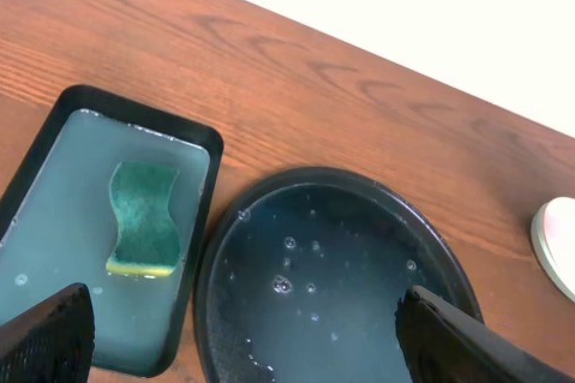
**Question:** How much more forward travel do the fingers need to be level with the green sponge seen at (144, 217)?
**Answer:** 10.3 in.

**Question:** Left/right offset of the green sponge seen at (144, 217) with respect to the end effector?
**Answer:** 4.1 in left.

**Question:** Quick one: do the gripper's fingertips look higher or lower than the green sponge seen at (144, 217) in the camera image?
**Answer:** Lower.

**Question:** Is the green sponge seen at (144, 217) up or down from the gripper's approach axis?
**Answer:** Down.

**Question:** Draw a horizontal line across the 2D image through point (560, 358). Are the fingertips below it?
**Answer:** No.

